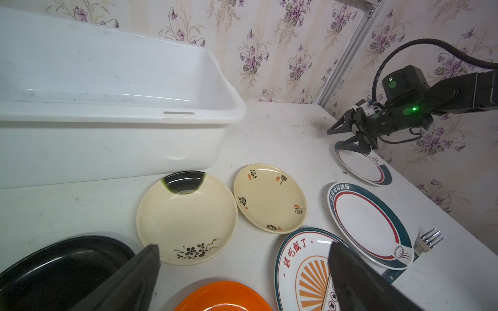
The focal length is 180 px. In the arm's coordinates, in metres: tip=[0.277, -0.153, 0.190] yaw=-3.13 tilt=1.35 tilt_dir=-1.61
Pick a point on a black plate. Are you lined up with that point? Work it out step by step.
Black plate: pixel (54, 277)
Where the gripper would land if it went straight down: below the image
Offset right in the image ≈ -0.172 m
Offset up in the image ≈ 0.027 m
Image right, in the arm's axes = (cos(yaw), sin(yaw)) = (cos(-3.13), sin(-3.13)) = (-1.000, -0.012)
Image up, in the arm's axes = (-sin(yaw), cos(yaw)) = (0.012, -1.000)
Move = offset right × image right + offset up × image up = -0.172 × (-1.000, -0.012) + 0.027 × (0.012, -1.000) = (0.172, -0.025) m
Target = tip + move = (0.277, -0.153) + (0.172, -0.025) = (0.449, -0.178) m
Length of the move = √(0.172² + (-0.025)²) = 0.174 m
Lined up (within 0.02 m)? 0.174 ≥ 0.02, so no
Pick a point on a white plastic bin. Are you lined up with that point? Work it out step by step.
White plastic bin: pixel (106, 130)
Where the gripper would land if it went straight down: below the image
Offset right in the image ≈ -0.162 m
Offset up in the image ≈ 0.147 m
Image right, in the arm's axes = (cos(yaw), sin(yaw)) = (cos(-3.13), sin(-3.13)) = (-1.000, -0.012)
Image up, in the arm's axes = (-sin(yaw), cos(yaw)) = (0.012, -1.000)
Move = offset right × image right + offset up × image up = -0.162 × (-1.000, -0.012) + 0.147 × (0.012, -1.000) = (0.164, -0.145) m
Target = tip + move = (0.277, -0.153) + (0.164, -0.145) = (0.441, -0.298) m
Length of the move = √(0.164² + (-0.145)²) = 0.219 m
Lined up (within 0.02 m)? 0.219 ≥ 0.02, so no
